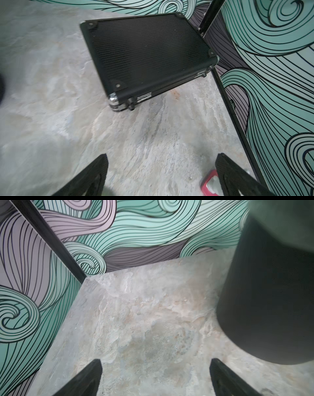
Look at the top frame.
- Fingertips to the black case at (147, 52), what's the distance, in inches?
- around 8.6 in
